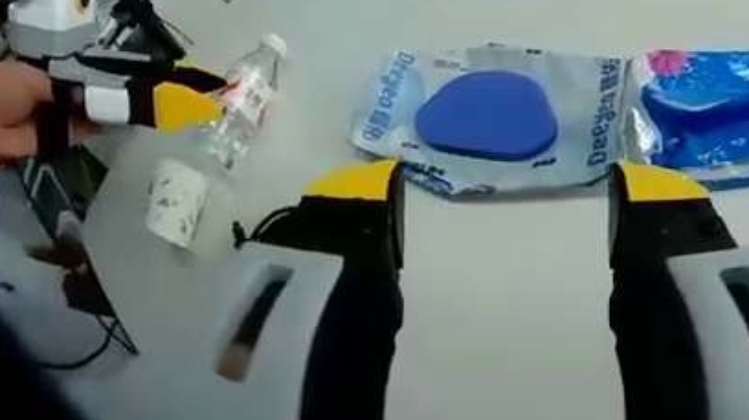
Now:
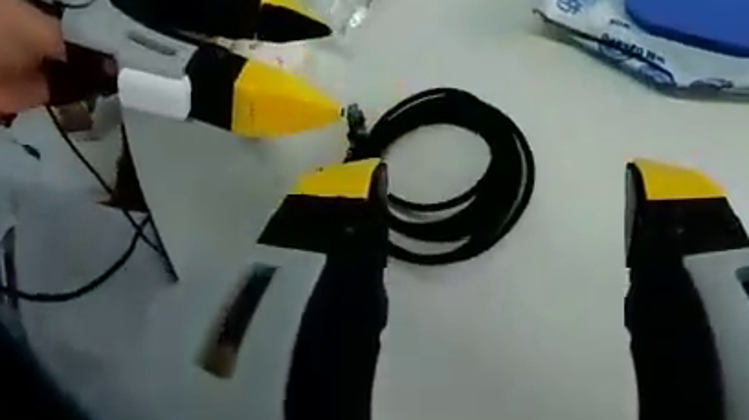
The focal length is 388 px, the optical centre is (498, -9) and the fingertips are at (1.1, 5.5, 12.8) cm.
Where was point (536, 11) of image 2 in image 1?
[348, 142]
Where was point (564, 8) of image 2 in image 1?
[368, 137]
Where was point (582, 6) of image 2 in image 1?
[384, 133]
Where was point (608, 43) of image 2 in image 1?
[401, 162]
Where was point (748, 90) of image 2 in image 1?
[515, 191]
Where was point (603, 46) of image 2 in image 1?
[398, 165]
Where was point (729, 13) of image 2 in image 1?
[503, 123]
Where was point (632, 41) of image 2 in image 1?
[417, 159]
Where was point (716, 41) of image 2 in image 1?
[488, 151]
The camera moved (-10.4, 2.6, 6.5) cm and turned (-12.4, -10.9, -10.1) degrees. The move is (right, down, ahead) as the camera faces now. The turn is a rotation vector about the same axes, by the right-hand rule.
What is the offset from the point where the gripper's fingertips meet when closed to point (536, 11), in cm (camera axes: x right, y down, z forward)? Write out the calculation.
In image 1: (348, 142)
Lens distortion: too large to triangulate
Depth by eye ≈ 25.1 cm
Right of the camera = (x − centre x) × depth / focal length = (536 − 498) × 25.1 / 388 = 2.5 cm
Down from the camera = (y − centre y) × depth / focal length = (11 − (-9)) × 25.1 / 388 = 1.3 cm
Offset = (right, down, depth) − fingertips = (2.5, 1.3, 25.1) − (1.1, 5.5, 12.8) = (1.4, -4.2, 12.3) cm
Would closing now pinch that exact spot? no
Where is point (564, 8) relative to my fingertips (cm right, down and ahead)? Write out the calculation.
In image 1: (368, 137)
Lens distortion: too large to triangulate
Depth by eye ≈ 25.2 cm
Right of the camera = (x − centre x) × depth / focal length = (564 − 498) × 25.2 / 388 = 4.3 cm
Down from the camera = (y − centre y) × depth / focal length = (8 − (-9)) × 25.2 / 388 = 1.1 cm
Offset = (right, down, depth) − fingertips = (4.3, 1.1, 25.2) − (1.1, 5.5, 12.8) = (3.2, -4.4, 12.4) cm
Would closing now pinch that exact spot? no
